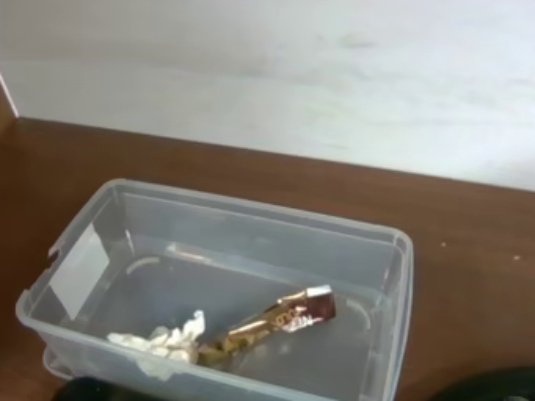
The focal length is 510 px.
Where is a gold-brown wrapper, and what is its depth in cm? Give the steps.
Pixel: (305, 309)
Edge pixels: (200, 350), (332, 297)
Size in the image = √((332 - 200)² + (350 - 297)²) = 142 px
True size ≈ 14.0 cm
Depth = focal length × true size / size in the image = 510 × 14.0 / 142 = 50.3 cm
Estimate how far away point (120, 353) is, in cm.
39.8
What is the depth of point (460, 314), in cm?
52.8
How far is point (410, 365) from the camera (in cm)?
49.2
